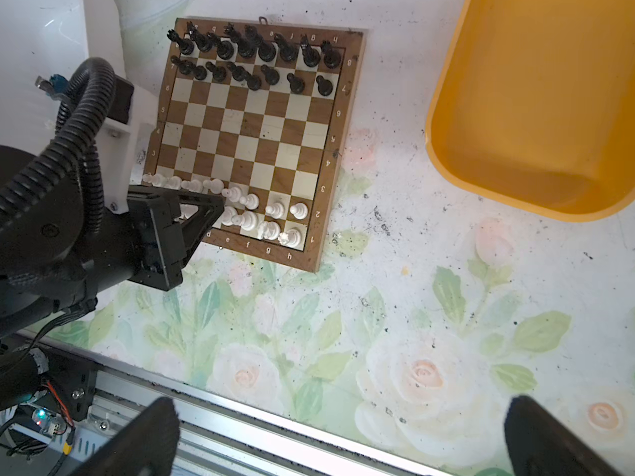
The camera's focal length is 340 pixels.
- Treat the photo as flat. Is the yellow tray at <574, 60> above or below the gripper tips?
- above
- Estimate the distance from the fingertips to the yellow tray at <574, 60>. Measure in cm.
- 35.7cm
